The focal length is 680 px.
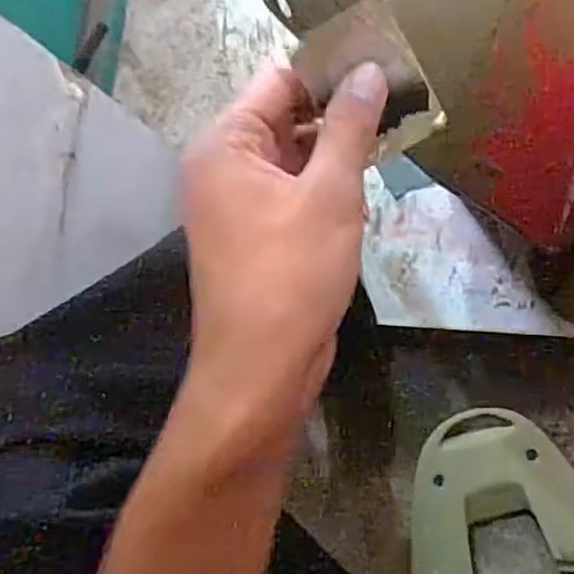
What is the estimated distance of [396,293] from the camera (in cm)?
72.8

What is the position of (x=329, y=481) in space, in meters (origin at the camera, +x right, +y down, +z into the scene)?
(0.050, 0.201, 0.731)

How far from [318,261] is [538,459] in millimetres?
557

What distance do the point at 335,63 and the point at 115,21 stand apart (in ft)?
2.085

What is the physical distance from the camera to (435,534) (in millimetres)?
710

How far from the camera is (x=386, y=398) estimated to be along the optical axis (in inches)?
28.74

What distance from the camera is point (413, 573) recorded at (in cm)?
71.0

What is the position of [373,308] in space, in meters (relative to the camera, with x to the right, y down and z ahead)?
(0.096, 0.023, 0.730)

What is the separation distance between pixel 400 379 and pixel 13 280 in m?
0.437

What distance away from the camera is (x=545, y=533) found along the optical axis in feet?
2.244

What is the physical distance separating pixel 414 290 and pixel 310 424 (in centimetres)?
17.7

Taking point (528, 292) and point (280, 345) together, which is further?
point (528, 292)

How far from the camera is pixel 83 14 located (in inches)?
30.74

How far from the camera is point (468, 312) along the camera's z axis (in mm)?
709

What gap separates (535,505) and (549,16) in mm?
528

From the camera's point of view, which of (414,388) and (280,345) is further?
(414,388)

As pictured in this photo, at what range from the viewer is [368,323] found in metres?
0.730

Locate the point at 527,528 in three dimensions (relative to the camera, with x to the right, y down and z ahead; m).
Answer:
(0.249, 0.247, 0.691)

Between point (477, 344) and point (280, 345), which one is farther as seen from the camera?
point (477, 344)

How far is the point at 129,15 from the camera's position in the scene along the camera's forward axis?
82.4 cm

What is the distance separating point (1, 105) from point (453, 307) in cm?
47.9
